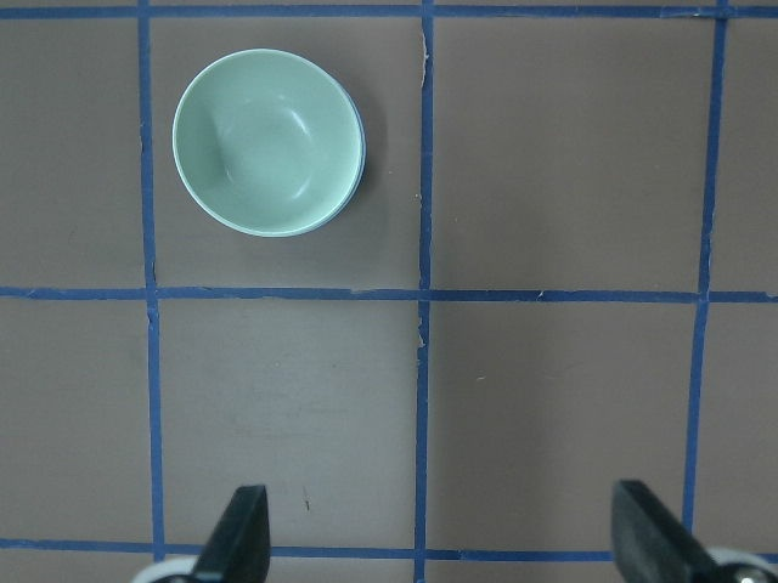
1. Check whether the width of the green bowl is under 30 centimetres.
yes
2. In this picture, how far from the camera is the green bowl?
Its depth is about 46.7 centimetres.
